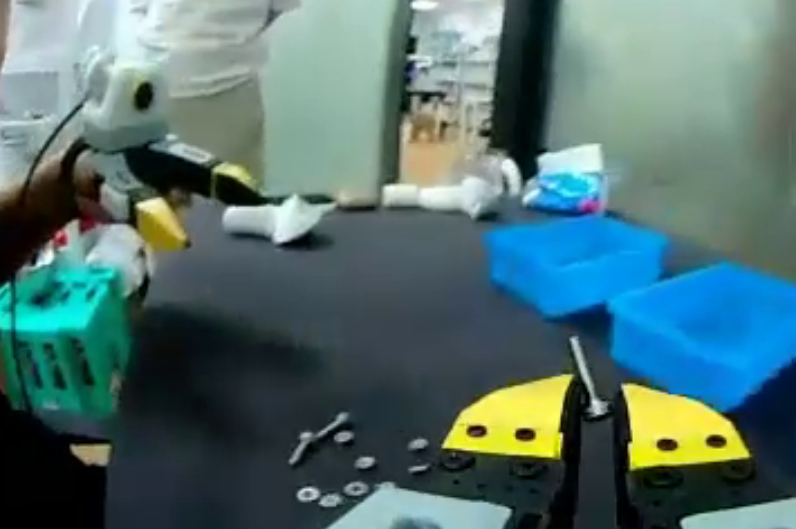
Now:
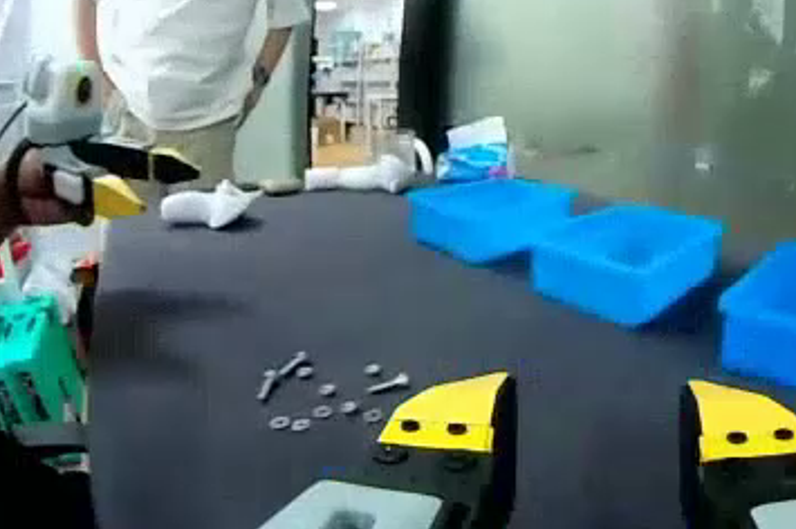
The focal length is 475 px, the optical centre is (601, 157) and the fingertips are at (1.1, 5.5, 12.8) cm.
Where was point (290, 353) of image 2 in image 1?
[331, 412]
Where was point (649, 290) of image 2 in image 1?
[738, 378]
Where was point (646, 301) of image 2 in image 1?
[735, 385]
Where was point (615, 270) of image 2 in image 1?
[705, 354]
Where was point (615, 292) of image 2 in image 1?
[701, 377]
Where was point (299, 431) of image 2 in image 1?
[328, 507]
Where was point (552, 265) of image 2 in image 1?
[635, 336]
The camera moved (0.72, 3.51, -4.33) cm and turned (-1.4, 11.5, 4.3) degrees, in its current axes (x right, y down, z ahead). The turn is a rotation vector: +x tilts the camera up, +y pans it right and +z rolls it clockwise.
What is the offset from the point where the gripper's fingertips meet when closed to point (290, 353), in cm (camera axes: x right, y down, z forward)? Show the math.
In image 1: (331, 412)
Lens distortion: too large to triangulate
Depth ≈ 24.4 cm
Right of the camera ≈ -20.5 cm
Down from the camera ≈ 12.9 cm
From the fingertips = (right, down, depth) - fingertips = (-20.5, 12.9, 24.4) - (1.1, 5.5, 12.8) = (-21.6, 7.4, 11.6) cm
Between the fingers? no
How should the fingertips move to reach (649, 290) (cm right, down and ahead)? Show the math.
In image 1: (738, 378)
Lens distortion: too large to triangulate
Depth ≈ 34.1 cm
Right of the camera ≈ 3.5 cm
Down from the camera ≈ 9.8 cm
From the fingertips = (right, down, depth) - fingertips = (3.5, 9.8, 34.1) - (1.1, 5.5, 12.8) = (2.4, 4.3, 21.3) cm
Between the fingers? no
